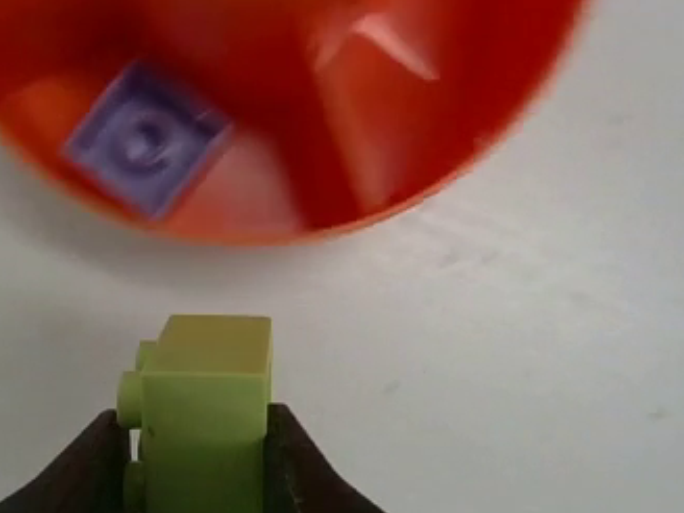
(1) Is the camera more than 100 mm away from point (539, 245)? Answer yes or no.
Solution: yes
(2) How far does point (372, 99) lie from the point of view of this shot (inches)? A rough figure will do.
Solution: 10 in
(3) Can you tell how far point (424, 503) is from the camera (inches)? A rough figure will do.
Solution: 11 in
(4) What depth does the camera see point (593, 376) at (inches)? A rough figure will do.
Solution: 11 in
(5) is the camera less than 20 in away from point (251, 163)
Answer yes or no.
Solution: yes
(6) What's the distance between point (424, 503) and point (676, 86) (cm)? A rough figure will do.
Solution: 16 cm
